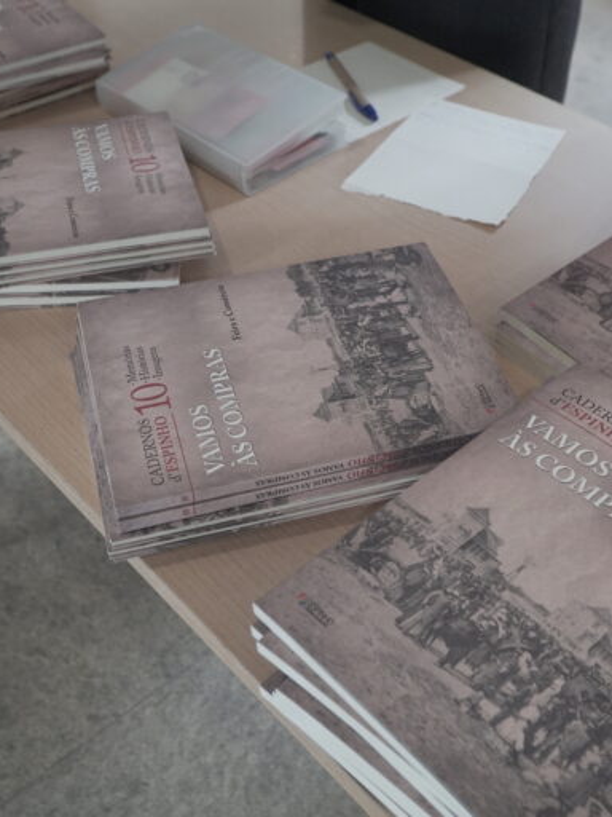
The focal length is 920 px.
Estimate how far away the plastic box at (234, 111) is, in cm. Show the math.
Opposite edges: (130, 60), (315, 155)
Real span across the view: about 21.0 cm
Apparent span = sqrt((315 - 130)^2 + (155 - 60)^2) = 208 px
Depth = focal length * real span / apparent span = 920 * 21.0 / 208 = 92.9 cm
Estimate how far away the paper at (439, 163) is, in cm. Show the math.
Opposite edges: (342, 188), (563, 131)
Real span across the view: about 22.0 cm
Apparent span = sqrt((563 - 342)^2 + (188 - 131)^2) = 228 px
Depth = focal length * real span / apparent span = 920 * 22.0 / 228 = 88.8 cm
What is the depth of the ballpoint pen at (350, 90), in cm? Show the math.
Opposite edges: (325, 53), (374, 122)
Real span across the view: about 9.0 cm
Apparent span = sqrt((374 - 325)^2 + (122 - 53)^2) = 85 px
Depth = focal length * real span / apparent span = 920 * 9.0 / 85 = 97.4 cm
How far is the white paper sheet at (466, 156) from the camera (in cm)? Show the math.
Opposite edges: (342, 186), (564, 132)
Real span across the view: about 22.1 cm
Apparent span = sqrt((564 - 342)^2 + (186 - 132)^2) = 228 px
Depth = focal length * real span / apparent span = 920 * 22.1 / 228 = 89.2 cm
